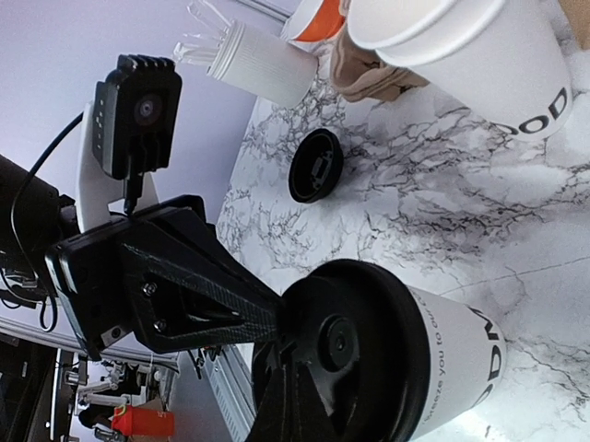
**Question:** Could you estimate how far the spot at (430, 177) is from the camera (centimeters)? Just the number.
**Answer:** 22.9

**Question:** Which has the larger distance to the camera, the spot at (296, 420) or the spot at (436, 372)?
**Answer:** spot at (436, 372)

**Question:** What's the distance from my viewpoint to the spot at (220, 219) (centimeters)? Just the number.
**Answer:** 73.2

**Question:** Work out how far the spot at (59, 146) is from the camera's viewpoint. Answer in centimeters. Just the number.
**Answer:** 60.7

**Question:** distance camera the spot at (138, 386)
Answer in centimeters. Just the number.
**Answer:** 124.6

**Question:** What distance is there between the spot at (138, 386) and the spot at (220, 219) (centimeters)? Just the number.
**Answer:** 108.8

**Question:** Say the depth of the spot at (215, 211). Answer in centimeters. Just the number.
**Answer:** 79.1

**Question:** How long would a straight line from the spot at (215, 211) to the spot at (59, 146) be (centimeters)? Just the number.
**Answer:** 42.9

